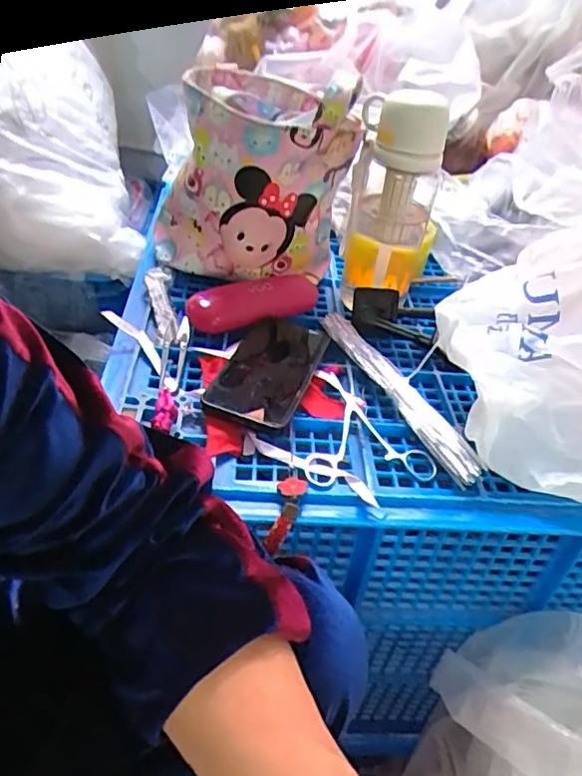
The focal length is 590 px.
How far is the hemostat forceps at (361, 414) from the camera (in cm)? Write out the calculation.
Edge pixels: (316, 372), (433, 480)
Actual size ≈ 14.3 cm
Size in pixels = sqrt((433 - 316)^2 + (480 - 372)^2) = 159 px
Depth = focal length * actual size / size in pixels = 590 * 14.3 / 159 = 53.1 cm
